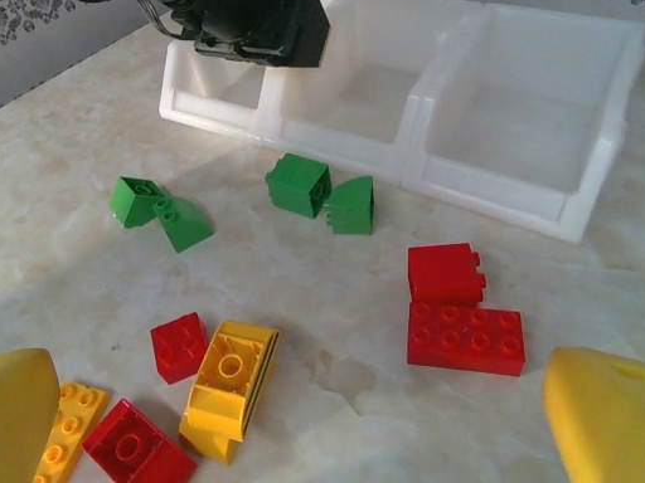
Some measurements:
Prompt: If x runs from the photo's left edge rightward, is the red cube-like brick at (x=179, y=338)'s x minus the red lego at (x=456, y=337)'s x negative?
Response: yes

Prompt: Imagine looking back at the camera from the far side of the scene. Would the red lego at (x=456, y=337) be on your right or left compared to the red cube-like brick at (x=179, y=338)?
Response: left

